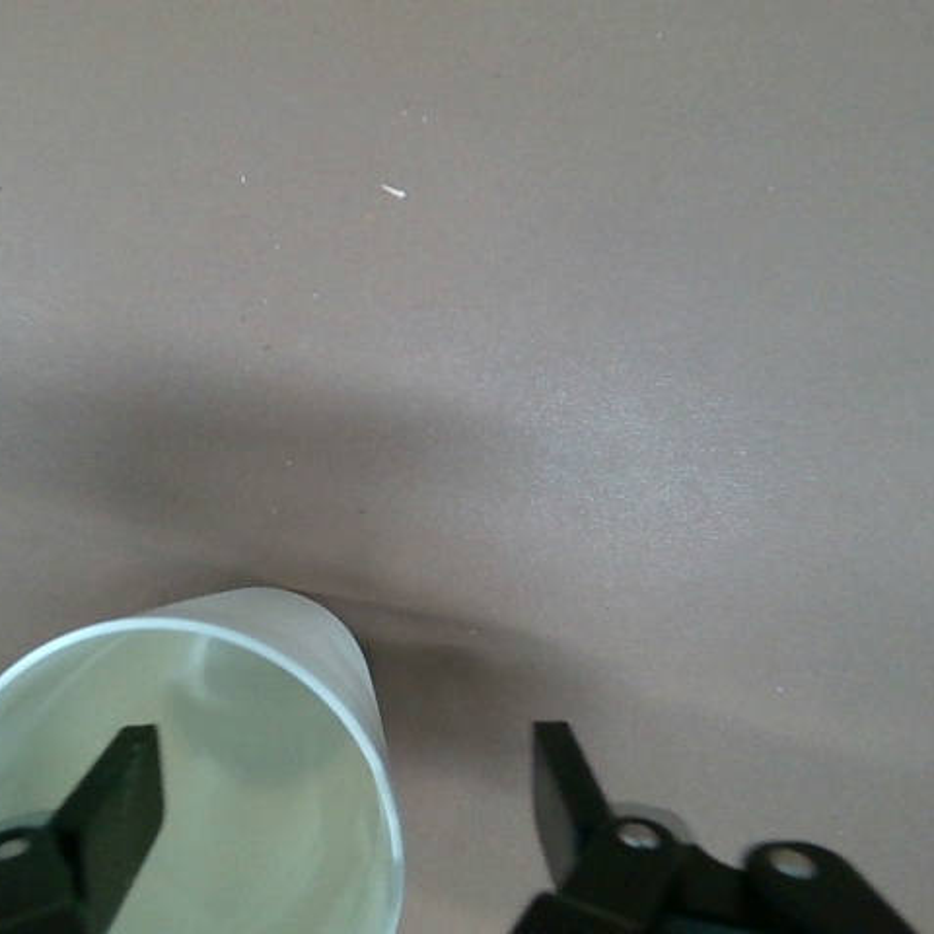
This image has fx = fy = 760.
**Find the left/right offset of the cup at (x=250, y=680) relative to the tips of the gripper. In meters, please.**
0.027 meters to the left.

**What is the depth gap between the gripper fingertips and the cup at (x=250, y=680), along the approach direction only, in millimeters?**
Still 34 millimeters.

